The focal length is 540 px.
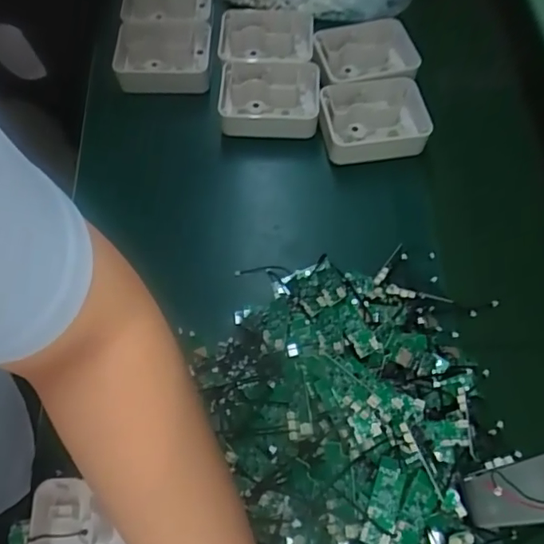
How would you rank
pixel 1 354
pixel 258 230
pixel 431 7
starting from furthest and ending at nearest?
1. pixel 431 7
2. pixel 258 230
3. pixel 1 354

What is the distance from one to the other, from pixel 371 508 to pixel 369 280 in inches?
9.02

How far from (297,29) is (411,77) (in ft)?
0.557

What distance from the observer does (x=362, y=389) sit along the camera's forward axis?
0.447 metres

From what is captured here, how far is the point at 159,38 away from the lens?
2.362ft

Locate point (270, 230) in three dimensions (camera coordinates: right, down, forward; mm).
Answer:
(-2, -49, 636)

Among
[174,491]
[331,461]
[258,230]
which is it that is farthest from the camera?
[258,230]

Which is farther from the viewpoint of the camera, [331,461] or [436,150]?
[436,150]

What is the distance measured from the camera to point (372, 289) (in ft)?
1.863

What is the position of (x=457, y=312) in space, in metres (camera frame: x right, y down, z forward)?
(0.203, 0.044, 0.589)

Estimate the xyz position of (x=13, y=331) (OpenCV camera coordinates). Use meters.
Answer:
(-0.117, 0.027, 0.244)

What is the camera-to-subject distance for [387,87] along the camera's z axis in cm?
67.5

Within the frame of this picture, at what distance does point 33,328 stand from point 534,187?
0.724m

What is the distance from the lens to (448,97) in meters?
0.778

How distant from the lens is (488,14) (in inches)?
28.47

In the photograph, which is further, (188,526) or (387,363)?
(387,363)

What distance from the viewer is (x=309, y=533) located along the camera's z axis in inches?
17.29

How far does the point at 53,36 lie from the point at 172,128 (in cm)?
20.0

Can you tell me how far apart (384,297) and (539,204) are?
0.342 m

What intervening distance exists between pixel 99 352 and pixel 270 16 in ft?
1.993

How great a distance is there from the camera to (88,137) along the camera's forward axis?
89.7cm

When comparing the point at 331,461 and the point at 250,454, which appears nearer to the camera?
the point at 331,461

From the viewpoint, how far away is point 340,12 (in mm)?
740
